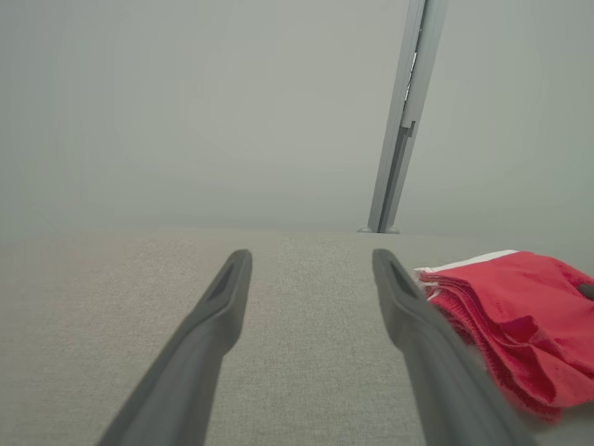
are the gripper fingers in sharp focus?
no, they're blurry
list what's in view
gripper fingers, folded cloth, metal post, grey surface, pale wall
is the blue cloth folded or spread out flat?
it's red, and it's folded
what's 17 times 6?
102
How far off is pixel (511, 139) from whoever took this picture, in millimeters?
679 millimeters
